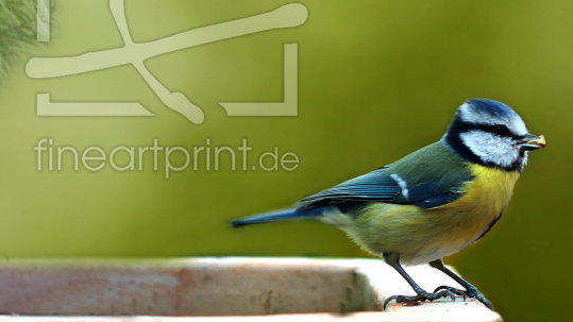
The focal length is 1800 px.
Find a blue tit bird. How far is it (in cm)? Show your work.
Position in the image: (428, 198)
Opposite edges: (233, 224), (541, 138)
Size in pixels = sqrt((541 - 233)^2 + (224 - 138)^2) = 320 px
Physical size: about 11.0 cm
Distance from the camera = focal length * physical size / size in pixels = 1800 * 11.0 / 320 = 61.9 cm
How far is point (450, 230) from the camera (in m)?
0.612
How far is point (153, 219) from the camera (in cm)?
89.0
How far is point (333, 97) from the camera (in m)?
0.895
